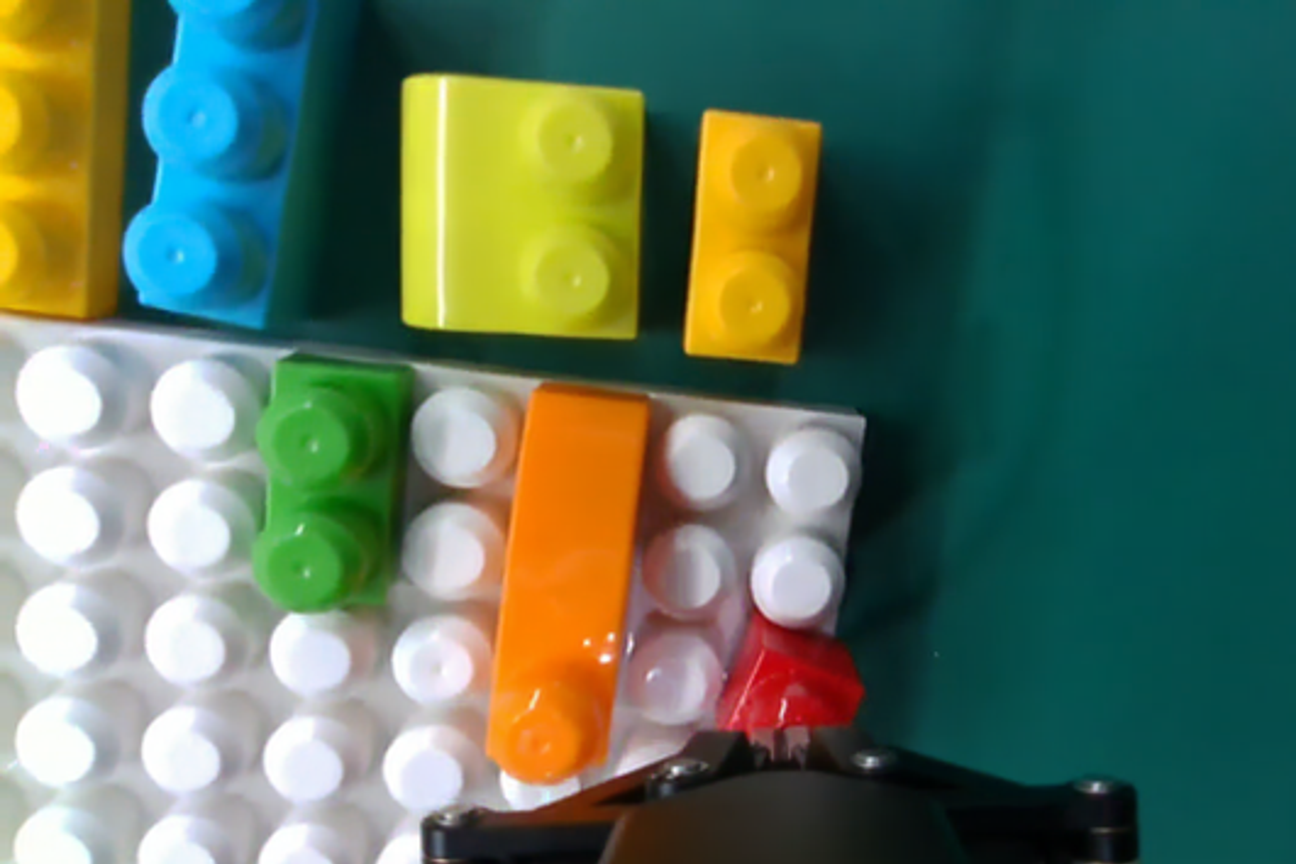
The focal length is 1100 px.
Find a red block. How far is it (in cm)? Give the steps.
Location: (792, 679)
Opposite edges: (732, 668), (857, 710)
Size in the image = √((857 − 732)² + (710 − 668)²) = 132 px
Real size ≈ 3.7 cm
Depth = focal length × real size / size in the image = 1100 × 3.7 / 132 = 30.8 cm
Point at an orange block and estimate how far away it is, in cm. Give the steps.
Location: (567, 579)
Opposite edges: (542, 782), (591, 389)
Size in the image = √((591 − 542)² + (782 − 389)²) = 396 px
Real size ≈ 10.2 cm
Depth = focal length × real size / size in the image = 1100 × 10.2 / 396 = 28.3 cm
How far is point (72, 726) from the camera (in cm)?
30.2
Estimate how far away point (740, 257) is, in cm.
28.4
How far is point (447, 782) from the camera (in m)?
0.314
